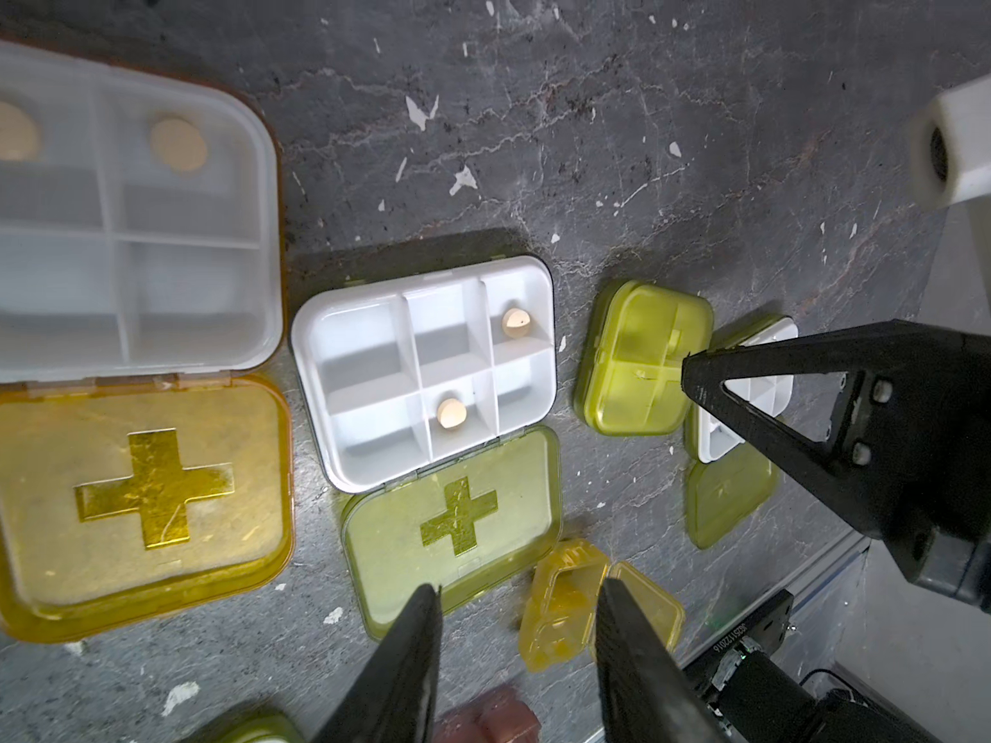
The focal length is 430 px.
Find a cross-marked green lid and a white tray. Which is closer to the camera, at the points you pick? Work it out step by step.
Cross-marked green lid: at (465, 524), depth ≈ 19.2 cm
White tray: at (398, 345), depth ≈ 14.6 cm
Comparison: 14.6 < 19.2
Closer: white tray
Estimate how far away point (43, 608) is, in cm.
12.0
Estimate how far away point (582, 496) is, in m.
0.237
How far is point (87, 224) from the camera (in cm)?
10.1
